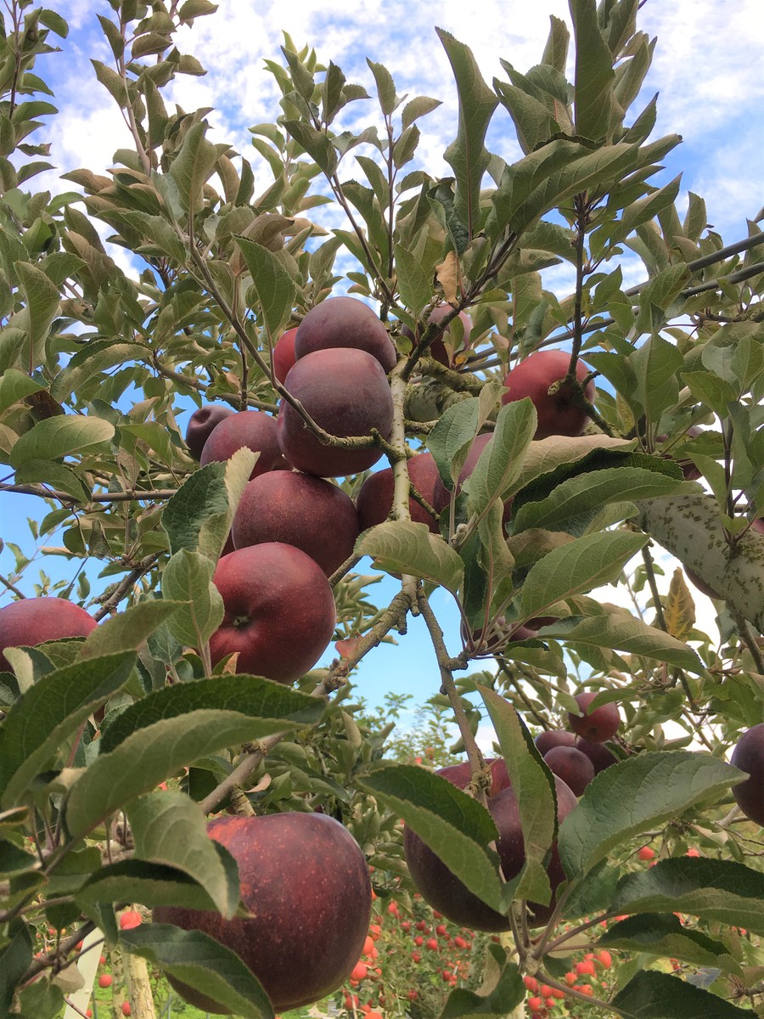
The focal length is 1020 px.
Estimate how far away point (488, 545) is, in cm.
44.5
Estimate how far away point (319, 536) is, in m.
0.574
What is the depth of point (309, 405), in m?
0.574
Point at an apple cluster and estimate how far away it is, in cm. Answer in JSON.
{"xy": [296, 487], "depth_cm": 57.6}
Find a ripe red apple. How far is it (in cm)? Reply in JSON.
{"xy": [289, 905], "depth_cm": 41.3}
